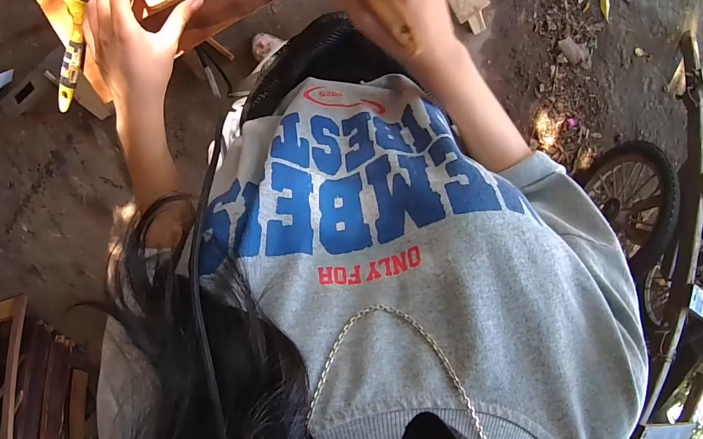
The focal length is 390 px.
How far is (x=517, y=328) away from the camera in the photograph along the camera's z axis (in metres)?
0.190

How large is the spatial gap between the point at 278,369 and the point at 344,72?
0.922 ft

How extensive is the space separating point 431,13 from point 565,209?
0.651 ft

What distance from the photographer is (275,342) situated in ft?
0.604

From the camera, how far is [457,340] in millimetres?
189

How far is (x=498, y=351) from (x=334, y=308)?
0.301 feet

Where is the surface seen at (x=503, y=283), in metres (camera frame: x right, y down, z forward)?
(0.083, 0.036, 0.198)

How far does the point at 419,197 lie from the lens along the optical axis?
0.225 metres

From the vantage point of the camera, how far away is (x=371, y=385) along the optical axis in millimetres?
179

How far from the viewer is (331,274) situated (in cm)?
22.1

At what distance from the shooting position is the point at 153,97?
28.9cm

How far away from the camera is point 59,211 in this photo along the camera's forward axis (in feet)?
4.376

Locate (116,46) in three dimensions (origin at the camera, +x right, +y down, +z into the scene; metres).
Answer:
(-0.184, -0.138, 0.248)

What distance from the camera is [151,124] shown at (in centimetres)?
29.8

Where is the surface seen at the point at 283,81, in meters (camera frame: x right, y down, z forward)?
(-0.065, -0.136, 0.364)
